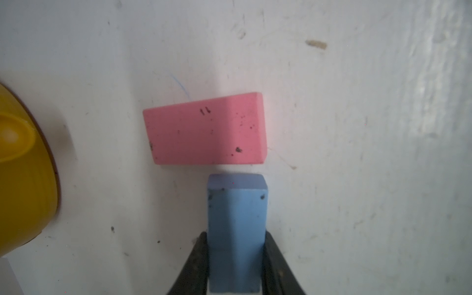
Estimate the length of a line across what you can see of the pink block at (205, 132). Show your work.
True span ≈ 2.8 cm
Edges: (202, 100), (208, 164)
Span in the image = √((208 − 202)² + (164 − 100)²) = 64 px
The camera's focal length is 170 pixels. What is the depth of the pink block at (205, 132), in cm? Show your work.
Depth = focal length × true span / span in the image = 170 × 2.8 / 64 = 7.4 cm
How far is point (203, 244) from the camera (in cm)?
8.2
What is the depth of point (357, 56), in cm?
6.4
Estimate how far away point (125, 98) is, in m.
0.105
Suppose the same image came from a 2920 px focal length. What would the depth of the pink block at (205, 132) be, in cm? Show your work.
Depth = focal length × true span / span in the image = 2920 × 2.8 / 64 = 127.7 cm
